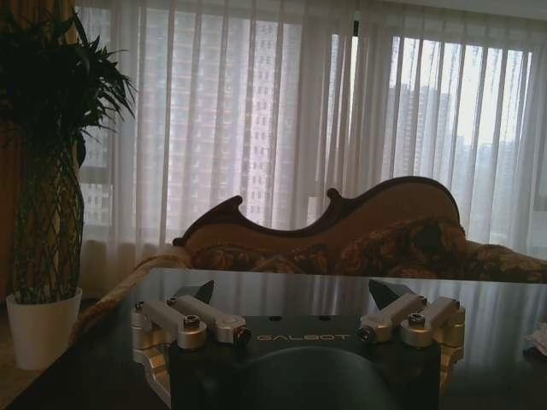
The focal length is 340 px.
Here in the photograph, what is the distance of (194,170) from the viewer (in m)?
2.45

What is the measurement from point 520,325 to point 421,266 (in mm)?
1273

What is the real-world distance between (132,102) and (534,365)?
252.7 centimetres

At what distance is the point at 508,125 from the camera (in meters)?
2.68

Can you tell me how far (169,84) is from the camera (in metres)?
2.38

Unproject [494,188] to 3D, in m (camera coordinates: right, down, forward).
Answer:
(1.772, -0.167, 2.693)

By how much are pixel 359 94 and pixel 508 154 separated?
1.32 meters

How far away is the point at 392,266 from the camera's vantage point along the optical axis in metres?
1.70

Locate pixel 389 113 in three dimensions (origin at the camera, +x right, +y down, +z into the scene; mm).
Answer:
(888, -743, 2598)

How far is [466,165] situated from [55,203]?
9.234 ft

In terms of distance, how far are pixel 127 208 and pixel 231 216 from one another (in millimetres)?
977

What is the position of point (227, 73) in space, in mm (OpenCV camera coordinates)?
(-336, -982, 2423)

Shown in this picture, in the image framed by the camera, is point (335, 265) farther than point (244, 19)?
No

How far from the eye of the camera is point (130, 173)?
7.963 ft

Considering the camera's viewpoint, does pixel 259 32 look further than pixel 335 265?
Yes

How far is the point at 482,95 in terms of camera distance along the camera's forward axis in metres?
2.63

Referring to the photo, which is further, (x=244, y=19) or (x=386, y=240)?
(x=244, y=19)

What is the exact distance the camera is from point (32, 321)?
1.59m

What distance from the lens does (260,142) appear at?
248.6cm

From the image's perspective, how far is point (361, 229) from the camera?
1.92 metres

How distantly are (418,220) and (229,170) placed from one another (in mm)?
1344
